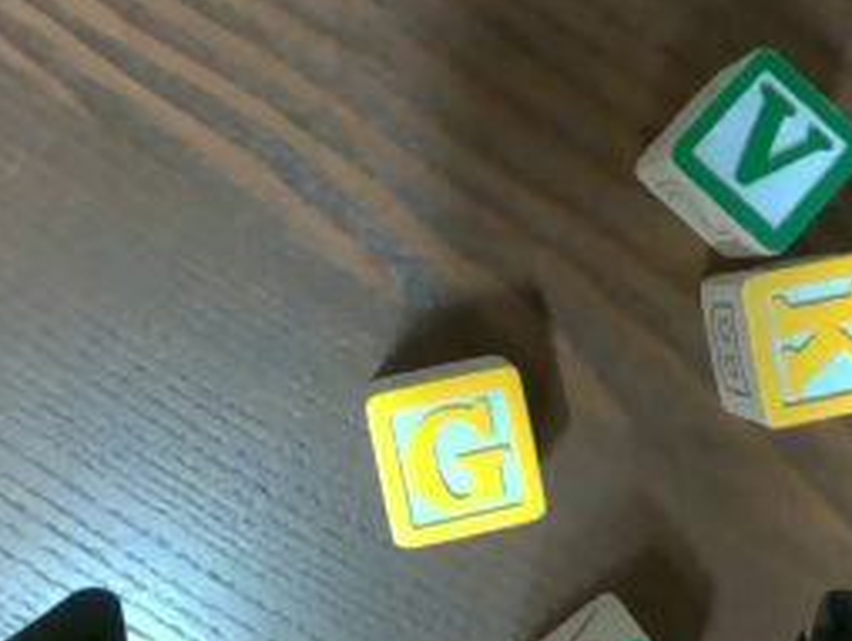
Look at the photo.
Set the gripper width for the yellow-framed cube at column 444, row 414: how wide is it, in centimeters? Roughly 2.9 centimeters
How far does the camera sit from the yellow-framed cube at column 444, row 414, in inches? Roughly 8.2 inches
